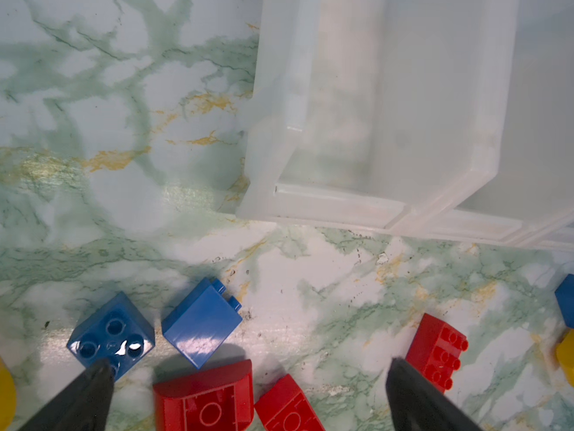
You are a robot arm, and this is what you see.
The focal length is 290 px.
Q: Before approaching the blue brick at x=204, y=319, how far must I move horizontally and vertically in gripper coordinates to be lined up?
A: You'd move 2.4 cm to the left and 5.0 cm down.
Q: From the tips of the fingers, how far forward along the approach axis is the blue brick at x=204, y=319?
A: Estimated 6.9 cm.
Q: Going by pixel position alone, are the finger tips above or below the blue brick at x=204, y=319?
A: In the photo, the finger tips are below the blue brick at x=204, y=319.
